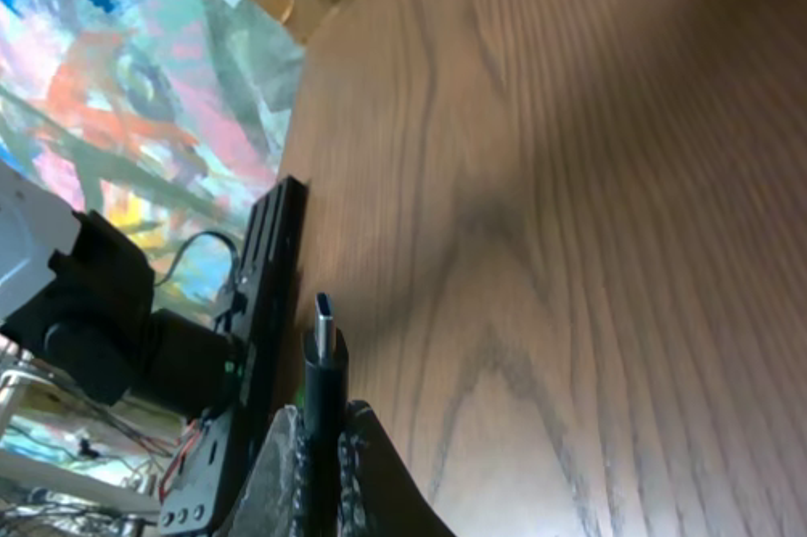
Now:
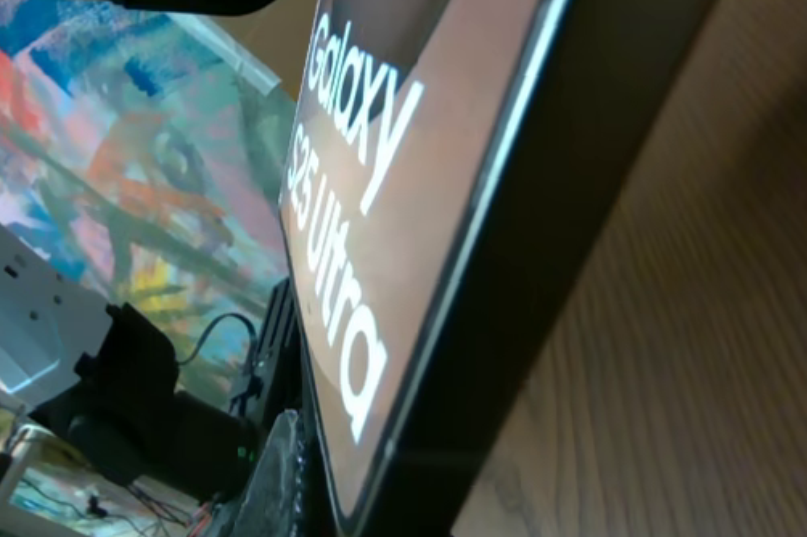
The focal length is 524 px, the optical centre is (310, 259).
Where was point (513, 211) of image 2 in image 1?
moved
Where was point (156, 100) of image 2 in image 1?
[114, 17]
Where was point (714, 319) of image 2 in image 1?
[746, 174]
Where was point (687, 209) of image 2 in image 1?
[711, 65]
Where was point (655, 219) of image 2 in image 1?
[674, 80]
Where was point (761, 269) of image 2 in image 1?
[802, 114]
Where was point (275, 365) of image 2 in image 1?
[259, 280]
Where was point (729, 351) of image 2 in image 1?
[764, 204]
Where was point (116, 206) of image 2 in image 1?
[80, 139]
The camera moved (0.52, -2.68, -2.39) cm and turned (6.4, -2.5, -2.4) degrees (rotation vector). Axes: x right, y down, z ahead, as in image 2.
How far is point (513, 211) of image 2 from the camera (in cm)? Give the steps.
Same point in image 1: it moved, so can't triangulate
Depth ≈ 4.5 cm
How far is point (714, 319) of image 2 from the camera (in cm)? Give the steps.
Same point in image 1: (746, 174)
Lens distortion: small
With the camera's turn undone = (746, 174) rotated by (-6.4, 2.5, 2.4) degrees = (784, 250)
Disparity in x = 784 - 714 = 70 px
Pixels from centre = 784 - 310 = 474 px
Depth = (focal length · move right - pixels from centre · move ahead) / disparity = (524 · 0.52 - 474 · (-2.39)) / 70 = (272.48 - (-1132.86)) / 70 = 1405.34 / 70 = 20.1 cm
